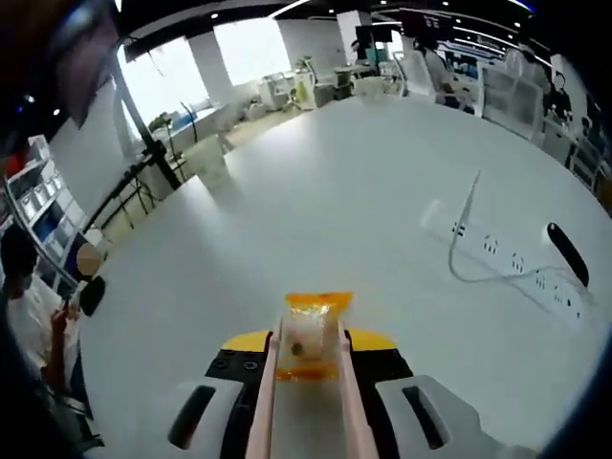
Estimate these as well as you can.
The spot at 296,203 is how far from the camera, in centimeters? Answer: 24.7 cm.
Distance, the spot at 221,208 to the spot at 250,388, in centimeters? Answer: 26.7 cm.
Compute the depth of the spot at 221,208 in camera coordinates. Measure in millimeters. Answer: 280 mm.
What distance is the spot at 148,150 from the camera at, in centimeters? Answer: 46.0 cm.
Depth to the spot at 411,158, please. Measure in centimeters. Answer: 26.9 cm.
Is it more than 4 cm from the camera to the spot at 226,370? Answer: Yes.
